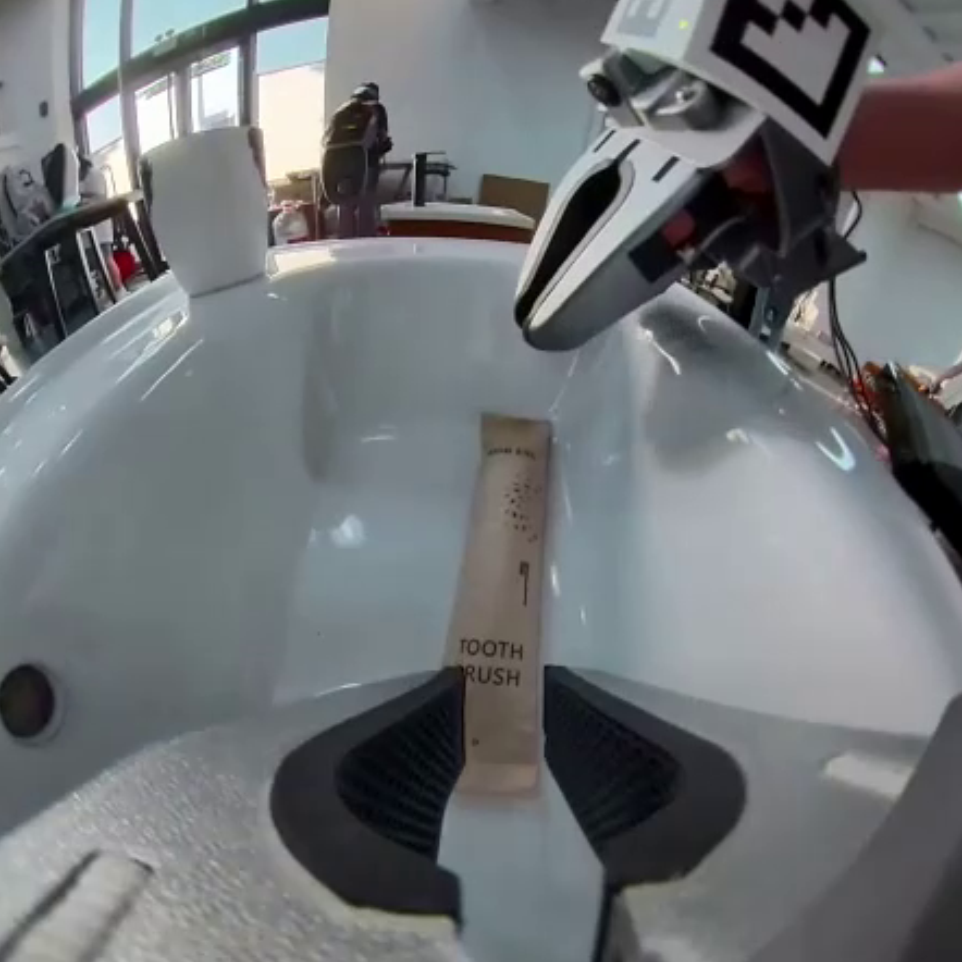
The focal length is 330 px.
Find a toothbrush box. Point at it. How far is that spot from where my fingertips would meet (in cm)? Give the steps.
Where the fingertips would meet: pixel (533, 659), depth ≈ 11.0 cm
Toothbrush box: pixel (512, 534), depth ≈ 17.7 cm
Forward = object depth - fingertip depth = 17.7 - 11.0 = 6.7 cm
Right of the fingertips ≈ -0.7 cm
Down from the fingertips ≈ -3.9 cm
Total distance = sqrt(forward^2 + right^2 + down^2) = sqrt(6.7^2 + (-0.7)^2 + (-3.9)^2) = 7.8 cm
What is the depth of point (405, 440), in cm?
22.0
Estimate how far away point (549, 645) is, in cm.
15.7
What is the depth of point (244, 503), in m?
0.142
